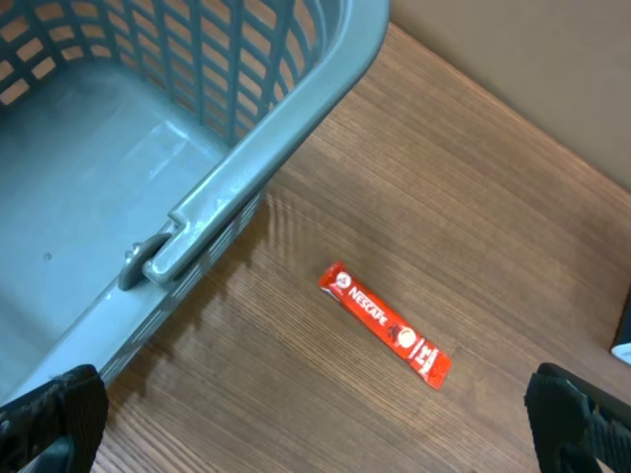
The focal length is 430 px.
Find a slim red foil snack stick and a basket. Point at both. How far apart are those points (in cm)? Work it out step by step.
Slim red foil snack stick: pixel (427, 360), depth ≈ 42.0 cm
Basket: pixel (105, 118), depth ≈ 41.6 cm
Gap across the image ≈ 39.6 cm
Depth gap = 42.0 − 41.6 = 0.4 cm
Straight-line distance = √(gap across the image² + depth gap²) = √(39.6² + 0.4²) = 39.6 cm
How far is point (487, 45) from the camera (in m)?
0.481
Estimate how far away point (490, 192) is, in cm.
48.8
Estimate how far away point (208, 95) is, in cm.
36.2
